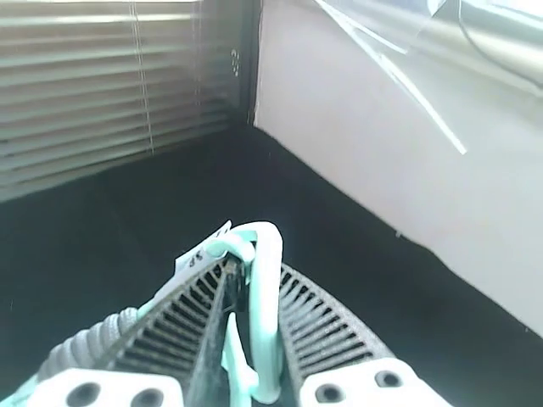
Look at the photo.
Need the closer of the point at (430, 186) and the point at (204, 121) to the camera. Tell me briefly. Going with the point at (430, 186).
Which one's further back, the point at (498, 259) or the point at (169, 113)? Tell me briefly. Probably the point at (169, 113).
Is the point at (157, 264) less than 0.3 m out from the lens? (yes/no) no
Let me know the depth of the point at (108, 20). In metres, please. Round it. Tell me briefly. 0.53 m.
